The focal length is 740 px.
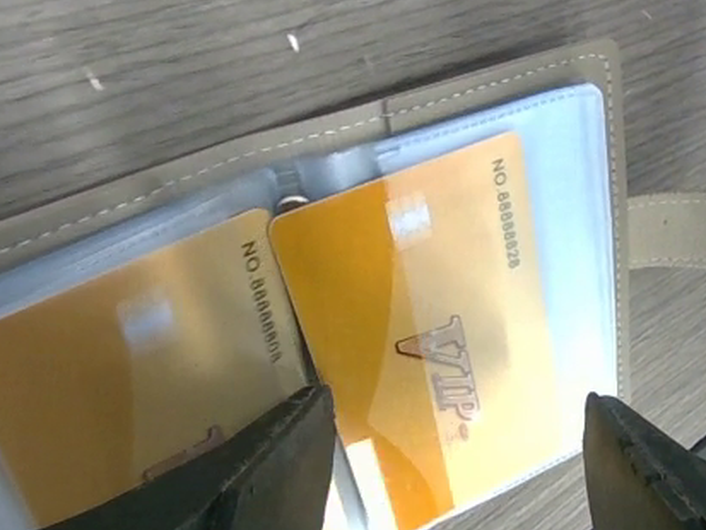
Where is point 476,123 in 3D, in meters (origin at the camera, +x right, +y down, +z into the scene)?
(0.026, -0.029, 0.155)

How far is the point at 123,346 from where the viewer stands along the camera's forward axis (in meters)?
0.130

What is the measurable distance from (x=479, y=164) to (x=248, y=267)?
0.053 metres

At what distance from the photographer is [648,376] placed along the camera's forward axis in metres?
0.229

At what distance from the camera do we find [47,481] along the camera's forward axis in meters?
0.128

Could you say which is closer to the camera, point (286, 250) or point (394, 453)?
point (286, 250)

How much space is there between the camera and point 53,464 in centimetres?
12.8

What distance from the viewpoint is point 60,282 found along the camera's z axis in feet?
0.410

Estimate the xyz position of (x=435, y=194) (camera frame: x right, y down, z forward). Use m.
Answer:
(0.017, -0.014, 0.152)

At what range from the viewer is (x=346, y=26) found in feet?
0.469

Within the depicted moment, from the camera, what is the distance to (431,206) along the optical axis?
0.152 metres

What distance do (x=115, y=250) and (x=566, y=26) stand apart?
0.368ft

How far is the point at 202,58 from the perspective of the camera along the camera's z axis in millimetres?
131

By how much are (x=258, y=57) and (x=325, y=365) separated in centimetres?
5.9

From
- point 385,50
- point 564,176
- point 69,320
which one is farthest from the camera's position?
point 564,176

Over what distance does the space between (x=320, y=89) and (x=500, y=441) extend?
0.094 m

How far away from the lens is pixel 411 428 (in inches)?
6.45

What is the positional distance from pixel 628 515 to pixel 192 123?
9.5cm

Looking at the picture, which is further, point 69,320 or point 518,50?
point 518,50

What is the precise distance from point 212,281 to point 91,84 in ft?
0.120

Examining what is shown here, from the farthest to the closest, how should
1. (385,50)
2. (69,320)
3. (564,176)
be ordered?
1. (564,176)
2. (385,50)
3. (69,320)

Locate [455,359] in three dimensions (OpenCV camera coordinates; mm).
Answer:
(23, 21, 165)

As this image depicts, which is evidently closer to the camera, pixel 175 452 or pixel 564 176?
pixel 175 452
